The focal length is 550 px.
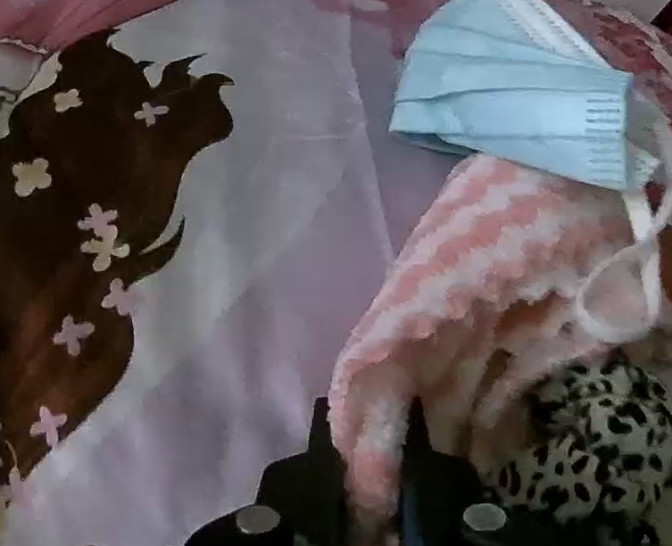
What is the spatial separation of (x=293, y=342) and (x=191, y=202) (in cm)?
4.9

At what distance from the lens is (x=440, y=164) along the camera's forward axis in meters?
0.186

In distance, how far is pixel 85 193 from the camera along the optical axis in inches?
5.62

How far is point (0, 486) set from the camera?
10.6 cm

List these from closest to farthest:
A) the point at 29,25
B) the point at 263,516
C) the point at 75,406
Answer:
the point at 263,516
the point at 75,406
the point at 29,25

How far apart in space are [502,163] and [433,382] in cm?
6.8

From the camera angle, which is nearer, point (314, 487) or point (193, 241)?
point (314, 487)

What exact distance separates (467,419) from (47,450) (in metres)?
0.101

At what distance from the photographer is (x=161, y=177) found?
0.499 ft

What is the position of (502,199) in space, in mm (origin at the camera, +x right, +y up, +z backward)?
(42, 19, -134)

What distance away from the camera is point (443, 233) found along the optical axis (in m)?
0.131

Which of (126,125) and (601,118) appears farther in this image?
(126,125)

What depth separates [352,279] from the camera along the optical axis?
0.509 feet

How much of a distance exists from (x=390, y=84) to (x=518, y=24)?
5.5 centimetres

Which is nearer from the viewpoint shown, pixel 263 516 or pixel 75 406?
pixel 263 516

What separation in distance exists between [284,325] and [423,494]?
69 millimetres

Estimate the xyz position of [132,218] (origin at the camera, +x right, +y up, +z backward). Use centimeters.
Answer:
(-5.6, 1.5, -14.4)

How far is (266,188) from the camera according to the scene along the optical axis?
0.527 feet

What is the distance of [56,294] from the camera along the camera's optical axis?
0.129m

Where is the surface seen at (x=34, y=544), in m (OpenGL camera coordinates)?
(-0.071, -0.062, -0.102)

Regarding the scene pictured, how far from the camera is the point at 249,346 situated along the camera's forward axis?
138 millimetres

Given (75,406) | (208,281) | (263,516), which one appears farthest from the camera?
(208,281)

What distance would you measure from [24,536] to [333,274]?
0.353 ft
